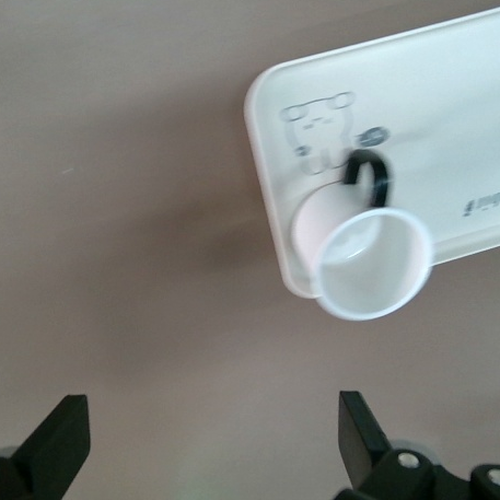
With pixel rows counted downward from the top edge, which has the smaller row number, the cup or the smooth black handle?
the smooth black handle
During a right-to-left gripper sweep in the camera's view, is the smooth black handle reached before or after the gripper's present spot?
before
